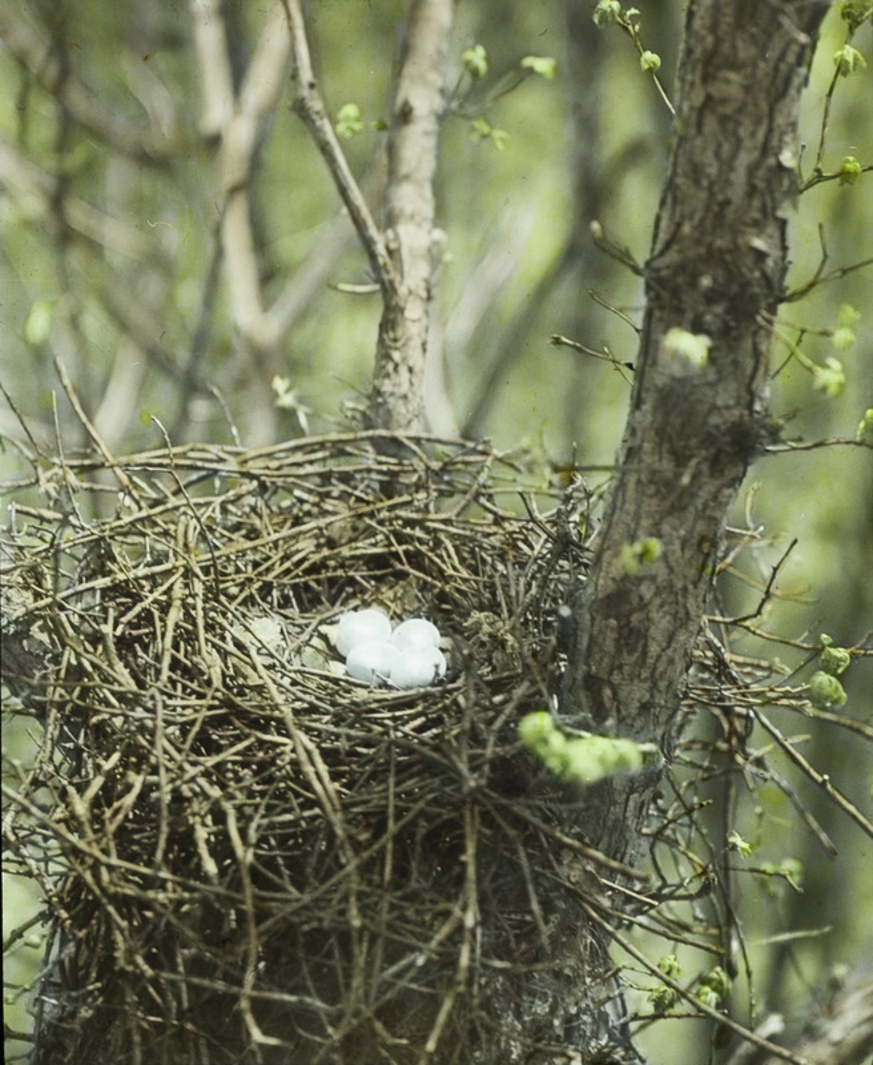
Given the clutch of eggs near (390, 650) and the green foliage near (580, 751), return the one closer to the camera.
The green foliage
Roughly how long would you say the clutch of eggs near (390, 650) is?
Roughly 84mm
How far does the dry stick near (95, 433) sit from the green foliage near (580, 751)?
Roughly 476mm
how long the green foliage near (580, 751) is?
Roughly 82mm
